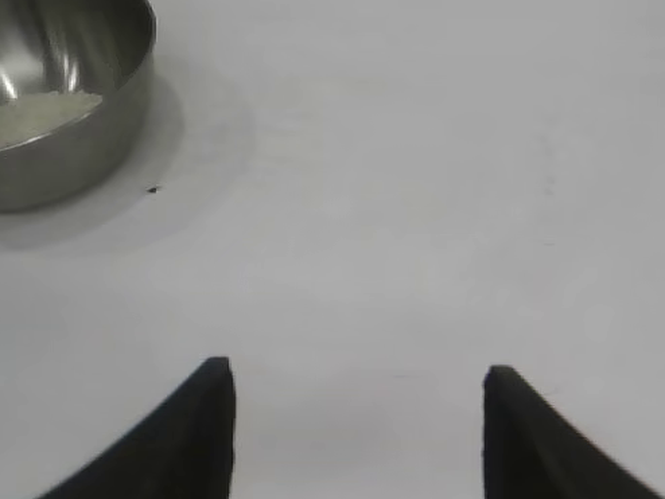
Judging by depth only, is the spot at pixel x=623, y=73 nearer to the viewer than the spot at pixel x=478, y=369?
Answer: No.
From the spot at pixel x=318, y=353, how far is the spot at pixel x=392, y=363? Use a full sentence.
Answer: The segment joining the spot at pixel x=318, y=353 and the spot at pixel x=392, y=363 has a length of 39 mm.
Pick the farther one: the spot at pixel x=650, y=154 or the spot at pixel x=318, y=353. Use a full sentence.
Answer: For the spot at pixel x=650, y=154 versus the spot at pixel x=318, y=353, the deeper object is the spot at pixel x=650, y=154.
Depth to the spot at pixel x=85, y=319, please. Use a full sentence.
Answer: The camera sees the spot at pixel x=85, y=319 at a depth of 378 mm.
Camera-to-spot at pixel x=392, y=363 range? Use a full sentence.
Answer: The spot at pixel x=392, y=363 sits 354 mm from the camera.
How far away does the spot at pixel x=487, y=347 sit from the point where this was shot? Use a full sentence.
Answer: Along the camera's viewing axis, the spot at pixel x=487, y=347 is 357 mm out.
